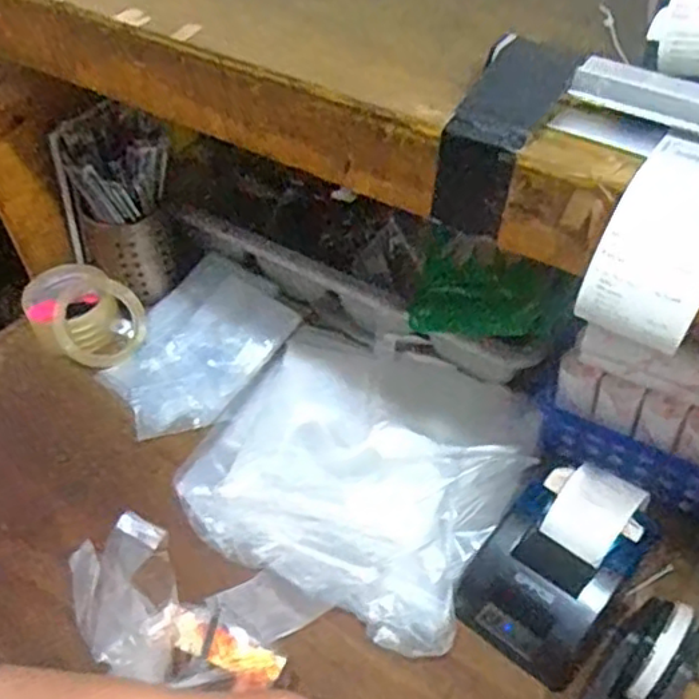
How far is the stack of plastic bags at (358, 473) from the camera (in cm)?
73.6
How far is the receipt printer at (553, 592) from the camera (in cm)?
63.8
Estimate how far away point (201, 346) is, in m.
0.838
